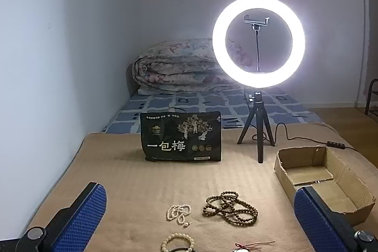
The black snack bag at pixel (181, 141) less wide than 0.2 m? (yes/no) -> Yes
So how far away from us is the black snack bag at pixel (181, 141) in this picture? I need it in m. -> 0.656 m
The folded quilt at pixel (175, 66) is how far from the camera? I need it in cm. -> 135.5 cm
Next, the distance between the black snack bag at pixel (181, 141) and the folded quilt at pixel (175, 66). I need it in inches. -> 31.9 in
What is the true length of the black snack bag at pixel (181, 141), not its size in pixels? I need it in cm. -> 23.6 cm
